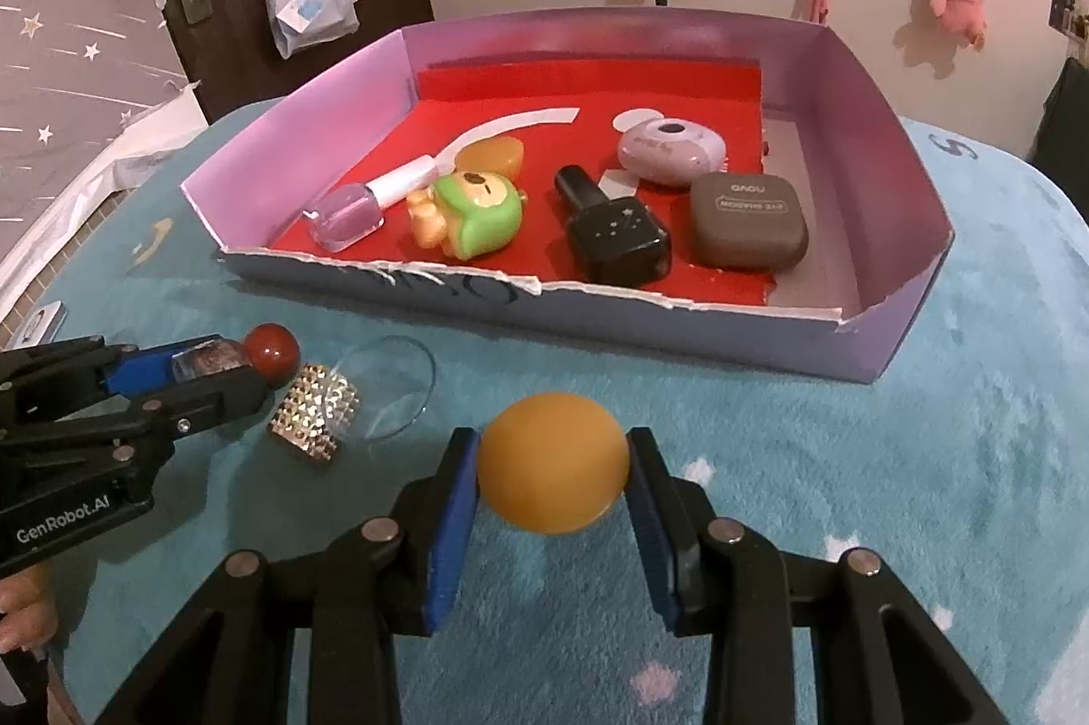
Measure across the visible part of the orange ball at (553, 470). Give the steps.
Physical span: about 3.5 cm
Endpoints: (549, 393), (558, 535)
Span in pixels = sqrt((558 - 549)^2 + (535 - 393)^2) = 142 px
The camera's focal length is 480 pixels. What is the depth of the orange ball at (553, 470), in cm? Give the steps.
Depth = focal length * physical span / span in pixels = 480 * 3.5 / 142 = 11.8 cm
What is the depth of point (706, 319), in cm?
12.9
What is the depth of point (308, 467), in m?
0.150
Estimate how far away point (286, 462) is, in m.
0.152
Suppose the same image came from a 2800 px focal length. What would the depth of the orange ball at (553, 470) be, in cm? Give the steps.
Depth = focal length * physical span / span in pixels = 2800 * 3.5 / 142 = 69.0 cm
